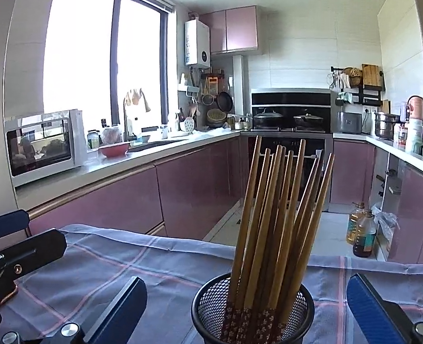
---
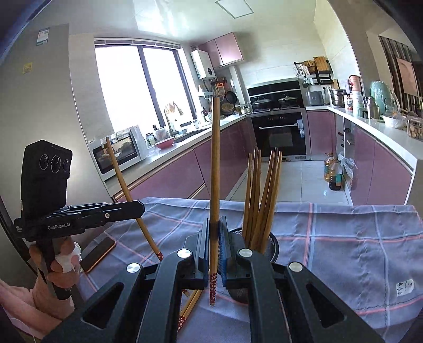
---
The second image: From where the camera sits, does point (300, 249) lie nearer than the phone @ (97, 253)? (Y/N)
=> Y.
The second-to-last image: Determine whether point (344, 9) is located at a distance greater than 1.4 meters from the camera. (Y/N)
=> Y.
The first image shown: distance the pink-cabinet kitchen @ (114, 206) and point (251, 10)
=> 2.58 meters.
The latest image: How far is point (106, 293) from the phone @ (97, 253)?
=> 0.49 meters.
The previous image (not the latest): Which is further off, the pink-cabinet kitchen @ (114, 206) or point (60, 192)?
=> The pink-cabinet kitchen @ (114, 206).
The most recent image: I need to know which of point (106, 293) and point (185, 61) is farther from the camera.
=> Point (185, 61).
